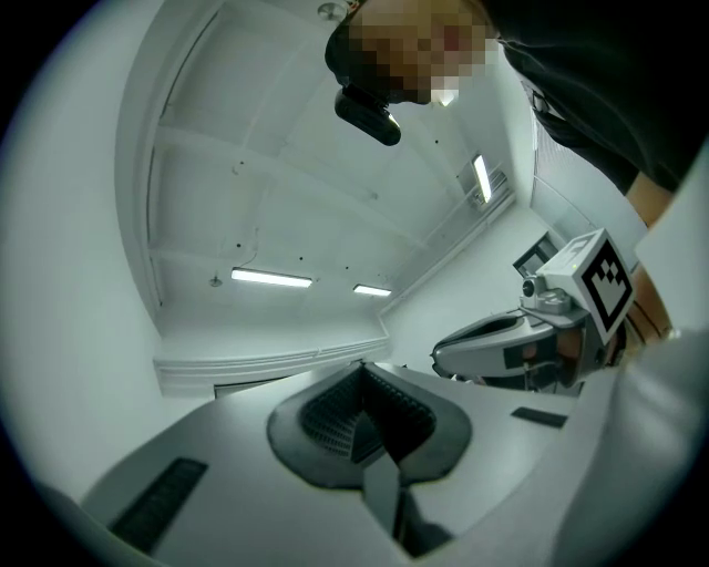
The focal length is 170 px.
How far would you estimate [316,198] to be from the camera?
7.421 feet

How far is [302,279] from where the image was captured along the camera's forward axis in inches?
99.47

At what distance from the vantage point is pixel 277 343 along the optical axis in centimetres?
294.4

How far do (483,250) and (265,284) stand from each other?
4.79 m

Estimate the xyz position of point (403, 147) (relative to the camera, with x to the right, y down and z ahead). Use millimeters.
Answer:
(713, -2109, 2118)

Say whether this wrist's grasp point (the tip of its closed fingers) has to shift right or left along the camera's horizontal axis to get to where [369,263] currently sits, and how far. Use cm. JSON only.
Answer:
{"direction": "right", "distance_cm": 27.7}

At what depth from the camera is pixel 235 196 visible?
1.72m

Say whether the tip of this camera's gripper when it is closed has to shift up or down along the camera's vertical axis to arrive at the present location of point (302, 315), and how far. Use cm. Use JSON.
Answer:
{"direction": "down", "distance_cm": 62.9}

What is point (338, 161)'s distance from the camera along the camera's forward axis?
1.97 metres

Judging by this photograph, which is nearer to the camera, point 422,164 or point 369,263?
point 422,164

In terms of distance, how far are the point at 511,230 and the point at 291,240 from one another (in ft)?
15.22

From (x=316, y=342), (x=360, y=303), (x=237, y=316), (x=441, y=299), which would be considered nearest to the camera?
(x=237, y=316)

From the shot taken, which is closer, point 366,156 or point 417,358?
point 366,156

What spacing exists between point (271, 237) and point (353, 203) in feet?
4.51

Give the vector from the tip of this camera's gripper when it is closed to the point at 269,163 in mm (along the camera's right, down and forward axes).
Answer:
(-995, -1434, 1429)

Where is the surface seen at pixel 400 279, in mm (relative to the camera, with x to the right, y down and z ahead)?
(1252, -162, 4798)

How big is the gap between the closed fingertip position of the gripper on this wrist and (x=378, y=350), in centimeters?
476.3

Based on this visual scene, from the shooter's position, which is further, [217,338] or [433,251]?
[433,251]

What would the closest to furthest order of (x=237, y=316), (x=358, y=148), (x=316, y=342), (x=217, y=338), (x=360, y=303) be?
(x=358, y=148) → (x=217, y=338) → (x=237, y=316) → (x=316, y=342) → (x=360, y=303)

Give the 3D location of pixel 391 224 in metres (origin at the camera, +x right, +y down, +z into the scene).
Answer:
(0.649, -1.154, 3.049)

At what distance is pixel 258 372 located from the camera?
2.65 m

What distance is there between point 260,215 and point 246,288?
144.7 centimetres

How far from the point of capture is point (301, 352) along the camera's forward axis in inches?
113.96

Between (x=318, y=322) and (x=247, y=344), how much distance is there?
5.352ft

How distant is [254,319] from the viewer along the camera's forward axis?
2972 mm

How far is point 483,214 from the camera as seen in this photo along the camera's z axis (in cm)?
322.9

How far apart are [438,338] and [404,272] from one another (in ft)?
6.52
